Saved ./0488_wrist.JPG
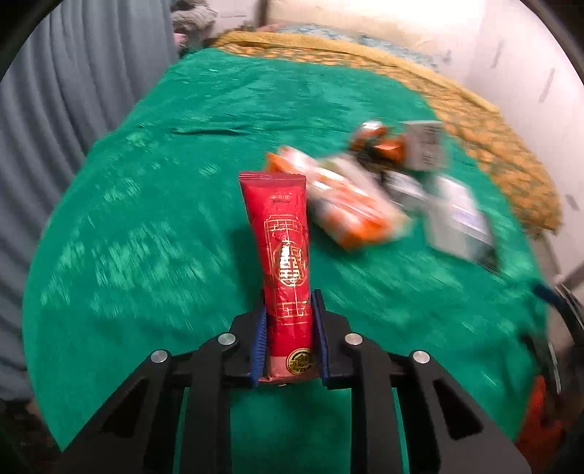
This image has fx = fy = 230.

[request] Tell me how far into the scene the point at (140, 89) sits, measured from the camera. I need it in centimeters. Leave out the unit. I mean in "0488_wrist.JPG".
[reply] 83.8
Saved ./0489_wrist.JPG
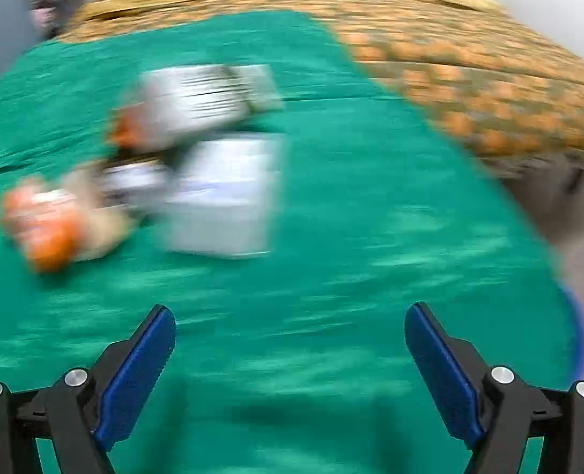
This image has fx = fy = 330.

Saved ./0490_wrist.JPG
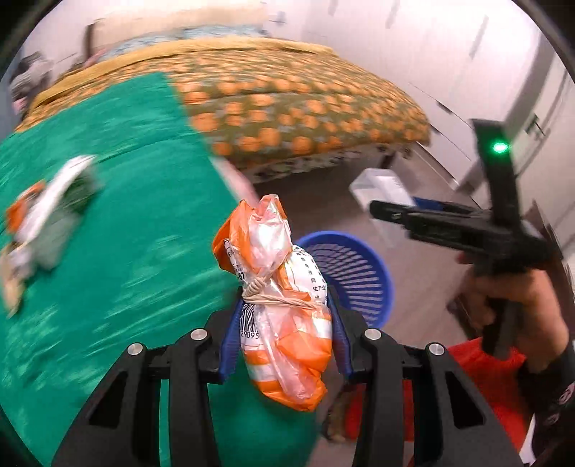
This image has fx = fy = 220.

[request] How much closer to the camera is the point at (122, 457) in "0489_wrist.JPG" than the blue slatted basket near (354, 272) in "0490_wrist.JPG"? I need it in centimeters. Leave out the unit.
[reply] 44.6
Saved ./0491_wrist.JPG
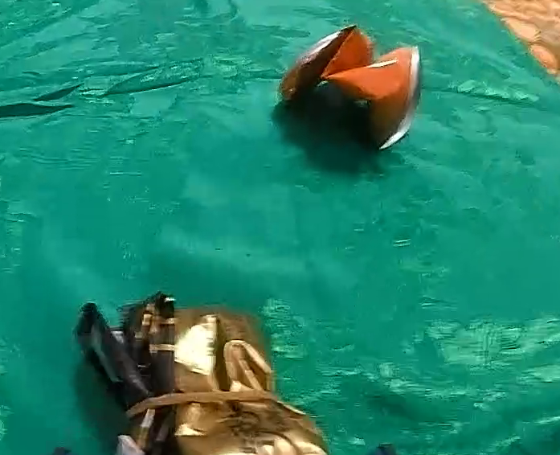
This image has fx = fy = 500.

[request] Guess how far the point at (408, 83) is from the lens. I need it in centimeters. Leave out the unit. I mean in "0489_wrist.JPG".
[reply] 47.0
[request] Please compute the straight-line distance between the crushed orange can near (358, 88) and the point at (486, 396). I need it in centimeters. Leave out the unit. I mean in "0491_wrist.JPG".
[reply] 13.0
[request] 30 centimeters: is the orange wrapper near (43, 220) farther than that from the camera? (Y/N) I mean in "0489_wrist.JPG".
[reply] N.
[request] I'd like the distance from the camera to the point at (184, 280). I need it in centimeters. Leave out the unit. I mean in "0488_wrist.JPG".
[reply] 13.8
